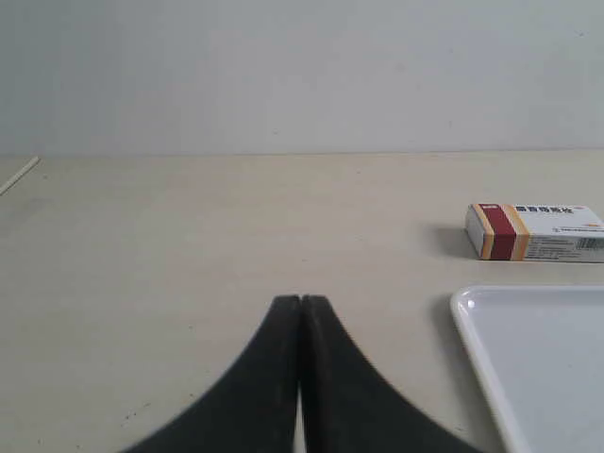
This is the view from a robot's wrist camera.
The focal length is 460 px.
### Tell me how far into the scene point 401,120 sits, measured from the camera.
650 mm

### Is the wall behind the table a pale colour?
Yes, it is pale.

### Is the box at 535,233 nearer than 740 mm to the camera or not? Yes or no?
Yes

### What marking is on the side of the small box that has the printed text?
It has a black-and-white barcode near its right end.

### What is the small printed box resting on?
It is resting on the beige tabletop.

